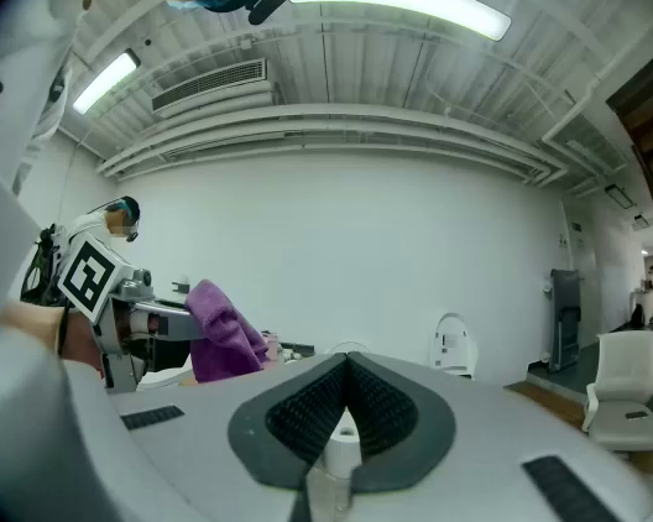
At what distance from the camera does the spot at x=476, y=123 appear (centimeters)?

Close to 120.5 cm.

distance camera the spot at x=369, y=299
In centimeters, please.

The depth is 143.1 cm.

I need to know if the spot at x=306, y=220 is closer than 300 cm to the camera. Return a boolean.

true

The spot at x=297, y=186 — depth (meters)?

Around 1.656 m.

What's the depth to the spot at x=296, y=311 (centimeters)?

About 148.3 cm.

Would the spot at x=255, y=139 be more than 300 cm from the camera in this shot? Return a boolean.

false

